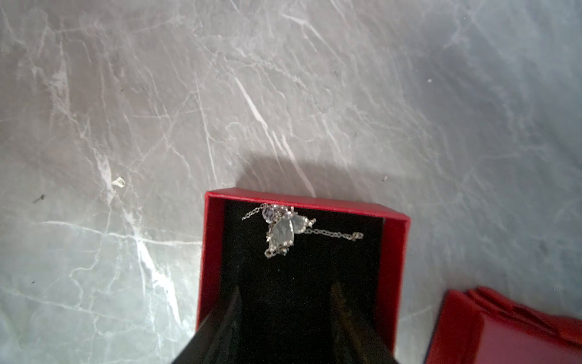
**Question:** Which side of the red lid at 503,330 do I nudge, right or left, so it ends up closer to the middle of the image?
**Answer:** right

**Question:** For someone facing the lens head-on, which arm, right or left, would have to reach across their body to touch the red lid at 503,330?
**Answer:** right

